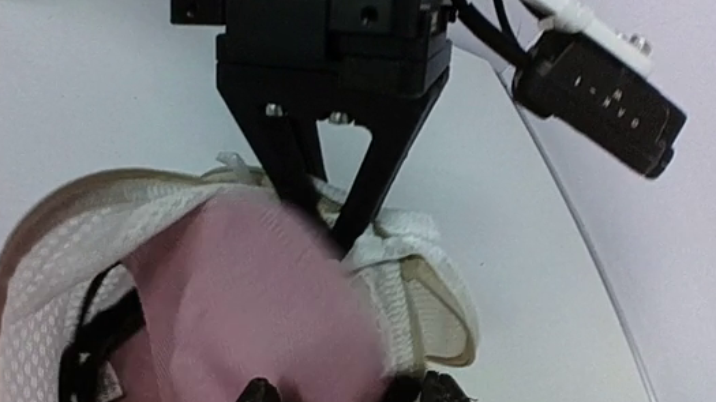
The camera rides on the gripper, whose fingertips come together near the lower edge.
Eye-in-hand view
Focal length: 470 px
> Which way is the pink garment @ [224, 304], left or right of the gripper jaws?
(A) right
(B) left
(B)
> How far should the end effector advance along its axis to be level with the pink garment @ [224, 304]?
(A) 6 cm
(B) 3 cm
(B)
